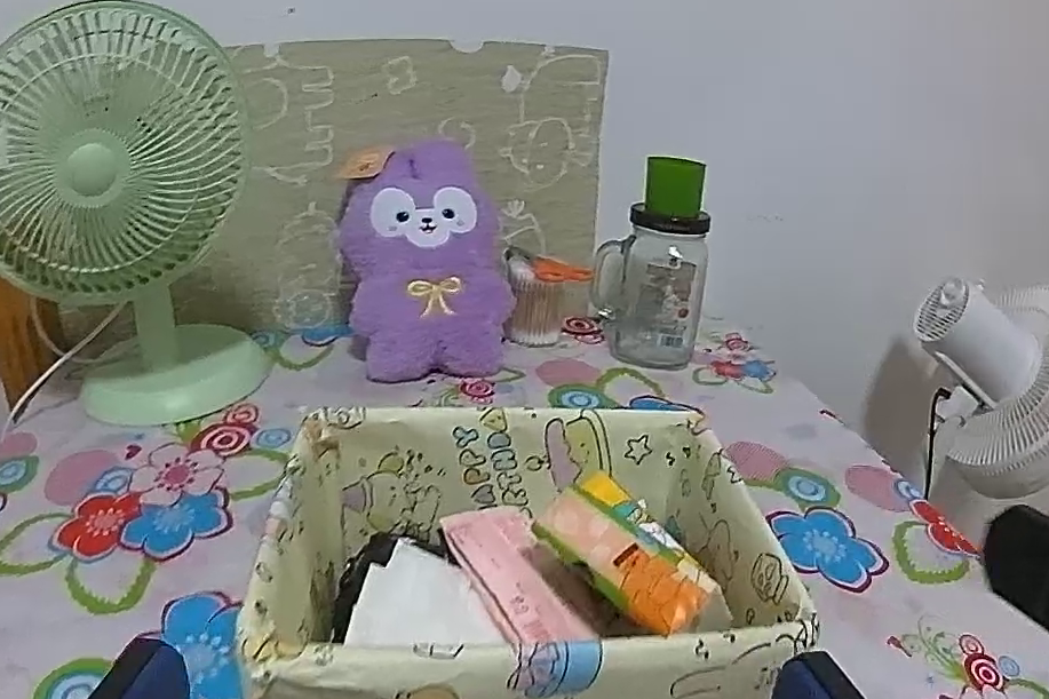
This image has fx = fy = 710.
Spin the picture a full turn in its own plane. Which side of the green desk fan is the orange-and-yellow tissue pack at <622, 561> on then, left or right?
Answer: right
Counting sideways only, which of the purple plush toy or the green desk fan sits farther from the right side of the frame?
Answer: the green desk fan
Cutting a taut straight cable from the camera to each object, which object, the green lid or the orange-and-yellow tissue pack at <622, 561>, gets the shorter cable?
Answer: the orange-and-yellow tissue pack
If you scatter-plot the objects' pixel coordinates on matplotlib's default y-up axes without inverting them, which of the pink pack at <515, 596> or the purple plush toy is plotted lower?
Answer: the purple plush toy
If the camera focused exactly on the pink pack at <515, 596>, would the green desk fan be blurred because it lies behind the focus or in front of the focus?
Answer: behind the focus
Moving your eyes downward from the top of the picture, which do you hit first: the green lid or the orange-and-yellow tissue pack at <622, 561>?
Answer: the green lid
